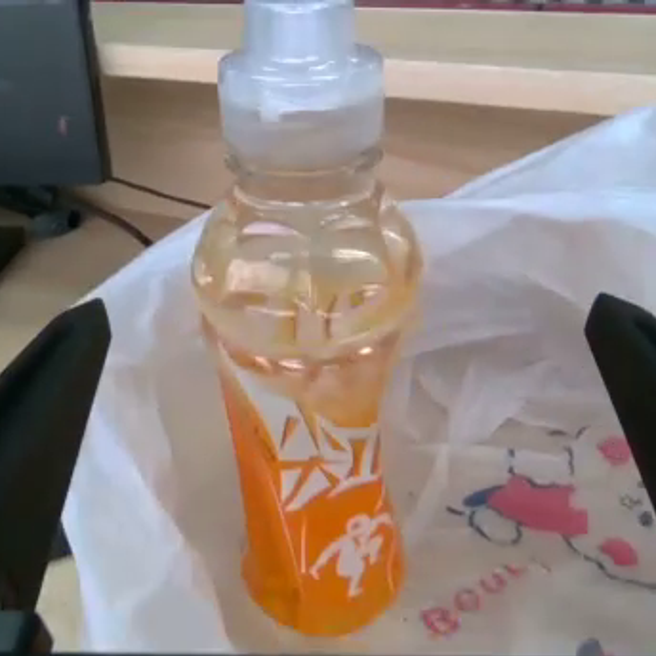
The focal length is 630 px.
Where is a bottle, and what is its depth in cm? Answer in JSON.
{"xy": [306, 269], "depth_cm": 15.5}
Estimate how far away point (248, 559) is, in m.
0.24
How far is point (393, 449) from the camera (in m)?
0.33
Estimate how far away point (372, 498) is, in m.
0.20
